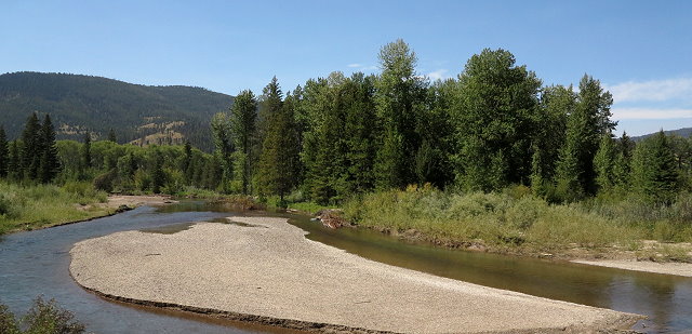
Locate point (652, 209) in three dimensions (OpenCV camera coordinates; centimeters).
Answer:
(2315, 318, 3381)

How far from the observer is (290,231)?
3350 centimetres

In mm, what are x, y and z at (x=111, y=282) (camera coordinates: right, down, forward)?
(-9068, 4481, 17344)

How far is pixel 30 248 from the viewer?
24844mm

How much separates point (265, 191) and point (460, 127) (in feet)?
97.7

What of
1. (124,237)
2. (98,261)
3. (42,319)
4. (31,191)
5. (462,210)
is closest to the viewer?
(42,319)

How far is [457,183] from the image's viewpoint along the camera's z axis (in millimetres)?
48375

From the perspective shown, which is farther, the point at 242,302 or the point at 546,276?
the point at 546,276

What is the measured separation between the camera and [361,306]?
15.0 metres

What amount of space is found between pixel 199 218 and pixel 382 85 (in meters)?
26.2

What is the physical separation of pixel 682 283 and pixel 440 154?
104ft

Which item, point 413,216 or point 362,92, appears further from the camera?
point 362,92

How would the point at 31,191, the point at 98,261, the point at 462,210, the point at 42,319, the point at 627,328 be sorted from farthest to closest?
the point at 31,191
the point at 462,210
the point at 98,261
the point at 627,328
the point at 42,319

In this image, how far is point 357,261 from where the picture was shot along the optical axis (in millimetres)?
23156

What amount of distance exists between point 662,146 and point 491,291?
119 ft

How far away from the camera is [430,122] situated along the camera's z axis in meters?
54.4

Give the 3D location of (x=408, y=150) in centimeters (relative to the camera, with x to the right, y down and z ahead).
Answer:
(719, -187, 5175)

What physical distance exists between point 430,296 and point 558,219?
1979 cm

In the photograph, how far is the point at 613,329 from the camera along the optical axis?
44.5 feet

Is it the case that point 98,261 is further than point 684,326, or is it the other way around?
point 98,261

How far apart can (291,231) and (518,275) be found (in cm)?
1708

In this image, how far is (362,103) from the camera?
50938 mm

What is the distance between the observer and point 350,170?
166 ft
